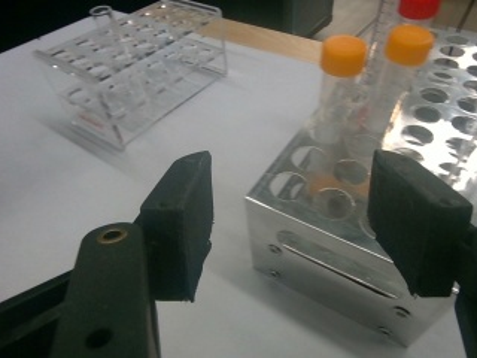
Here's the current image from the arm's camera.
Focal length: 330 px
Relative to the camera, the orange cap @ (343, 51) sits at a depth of 6 inches.
